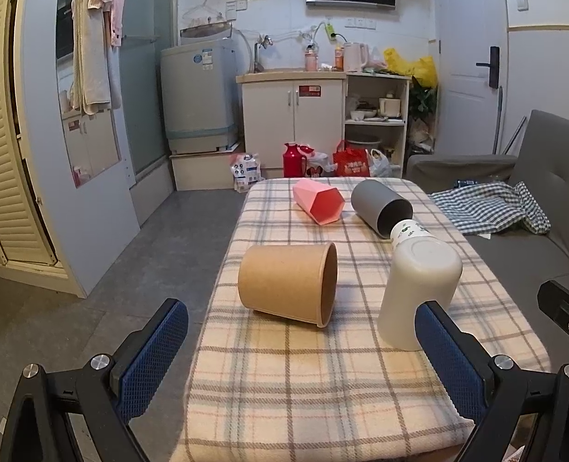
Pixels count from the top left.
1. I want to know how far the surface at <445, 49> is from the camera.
about 158.8 cm
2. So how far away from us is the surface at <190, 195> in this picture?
about 199.3 cm
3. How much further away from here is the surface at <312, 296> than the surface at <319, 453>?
about 8.1 cm
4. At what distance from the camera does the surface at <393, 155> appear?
about 213.6 cm
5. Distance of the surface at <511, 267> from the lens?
about 62.8 cm
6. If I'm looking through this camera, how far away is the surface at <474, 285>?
about 32.4 cm
